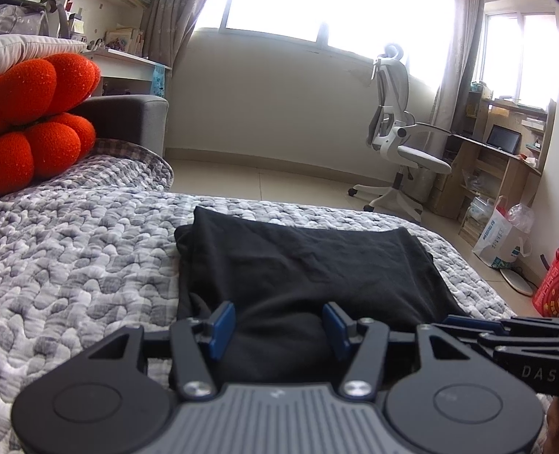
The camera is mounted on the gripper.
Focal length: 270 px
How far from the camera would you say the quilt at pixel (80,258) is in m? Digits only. 0.187
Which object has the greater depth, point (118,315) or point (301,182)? point (301,182)
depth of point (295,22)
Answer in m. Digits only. 1.734
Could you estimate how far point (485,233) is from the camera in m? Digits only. 1.422
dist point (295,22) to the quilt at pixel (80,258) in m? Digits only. 2.295
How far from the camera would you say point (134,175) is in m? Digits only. 0.527
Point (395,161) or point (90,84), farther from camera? point (395,161)
